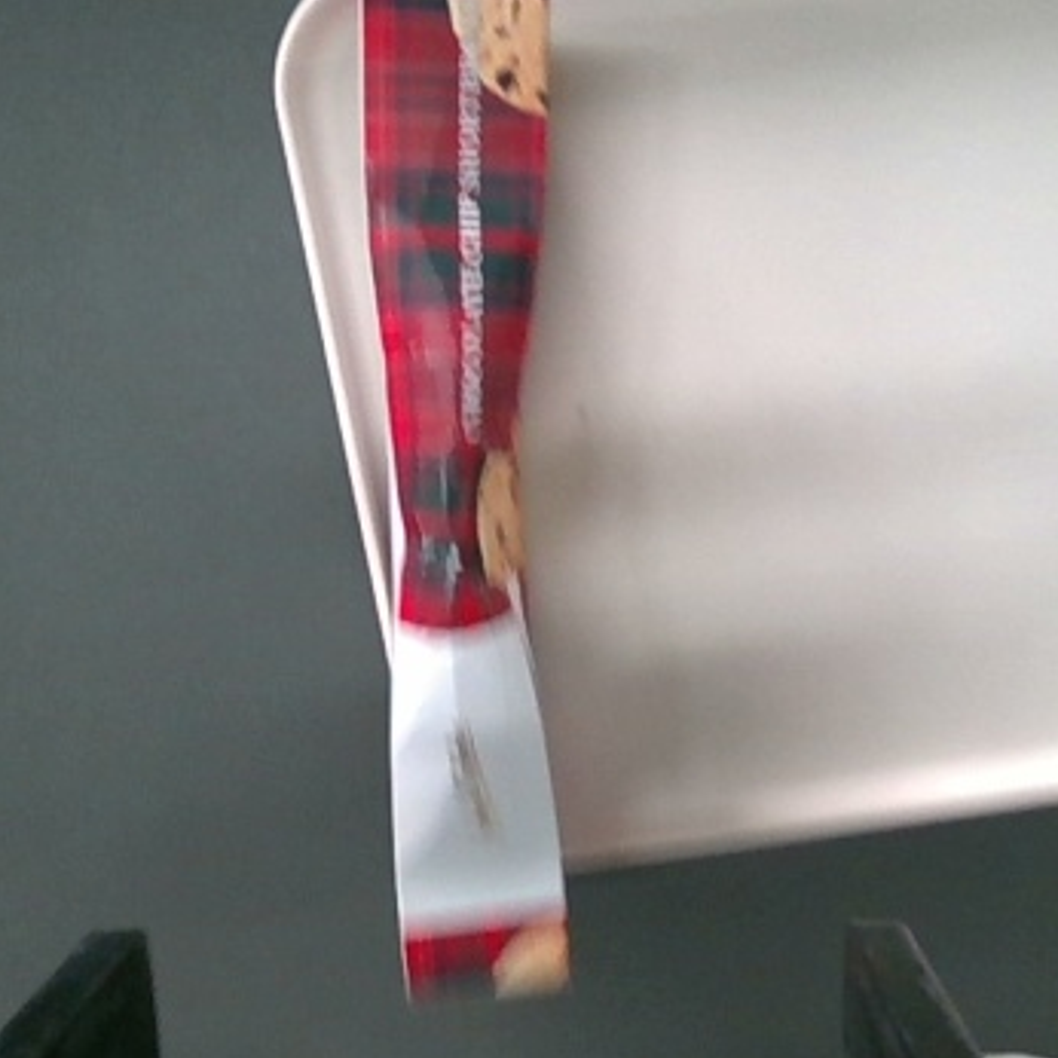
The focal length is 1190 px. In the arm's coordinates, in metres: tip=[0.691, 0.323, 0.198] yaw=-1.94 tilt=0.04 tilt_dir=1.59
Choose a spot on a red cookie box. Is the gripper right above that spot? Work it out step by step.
Red cookie box: pixel (460, 429)
Where the gripper would land: (559, 606)
Error right in the image ≈ -0.022 m
Error up in the image ≈ 0.057 m
Image right, in the arm's axes = (cos(yaw), sin(yaw)) = (cos(-1.94), sin(-1.94)) = (-0.361, -0.933)
Image up, in the arm's axes = (-sin(yaw), cos(yaw)) = (0.933, -0.361)
Move = error right · image right + error up · image up = -0.022 · (-0.361, -0.933) + 0.057 · (0.933, -0.361) = (0.061, 0.000) m
Target = tip + move = (0.691, 0.323) + (0.061, 0.000) = (0.752, 0.323) m
Distance to move = √(0.061² + 0.000²) = 0.061 m
Lined up (within 0.02 m)? 0.061 ≥ 0.02, so no
